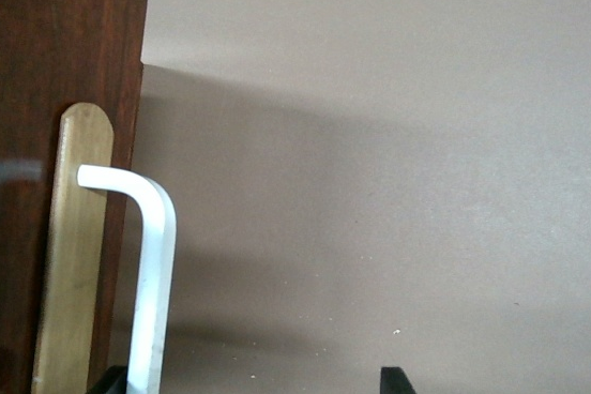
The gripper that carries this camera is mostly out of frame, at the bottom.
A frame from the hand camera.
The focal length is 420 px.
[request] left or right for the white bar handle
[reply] left
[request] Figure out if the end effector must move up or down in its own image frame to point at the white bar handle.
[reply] up
